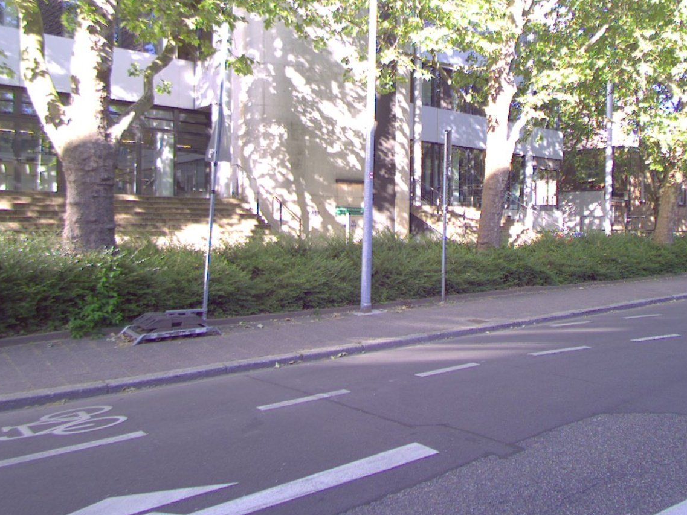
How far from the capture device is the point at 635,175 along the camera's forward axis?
4687 centimetres

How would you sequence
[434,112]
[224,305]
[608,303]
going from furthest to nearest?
[434,112] → [608,303] → [224,305]

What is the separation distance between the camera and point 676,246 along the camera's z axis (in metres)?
18.4

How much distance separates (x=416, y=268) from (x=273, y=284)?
10.5 feet

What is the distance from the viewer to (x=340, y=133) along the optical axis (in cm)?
1991

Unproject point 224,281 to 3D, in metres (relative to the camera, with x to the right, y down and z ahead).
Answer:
(-1.76, 0.34, 9.09)

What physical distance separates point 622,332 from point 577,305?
261 centimetres

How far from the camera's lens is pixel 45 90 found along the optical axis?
27.7 feet

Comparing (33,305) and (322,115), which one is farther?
(322,115)

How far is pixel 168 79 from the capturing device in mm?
9205

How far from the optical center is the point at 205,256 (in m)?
9.71

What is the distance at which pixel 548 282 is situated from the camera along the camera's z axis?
550 inches

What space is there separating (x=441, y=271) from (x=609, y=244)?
26.4 feet

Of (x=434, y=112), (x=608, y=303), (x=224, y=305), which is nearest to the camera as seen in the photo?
(x=224, y=305)

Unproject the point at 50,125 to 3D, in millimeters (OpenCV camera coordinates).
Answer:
(-4033, -1759, 8400)

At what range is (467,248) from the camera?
1384cm

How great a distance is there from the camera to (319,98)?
761 inches

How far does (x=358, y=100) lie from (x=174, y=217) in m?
7.72

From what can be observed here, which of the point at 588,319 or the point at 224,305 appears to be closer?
the point at 224,305

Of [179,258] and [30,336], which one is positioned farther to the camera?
[179,258]

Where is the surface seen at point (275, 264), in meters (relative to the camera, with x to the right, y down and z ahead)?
(-1.13, 0.10, 10.18)

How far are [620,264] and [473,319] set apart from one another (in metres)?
8.32

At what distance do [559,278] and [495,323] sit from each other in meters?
5.45
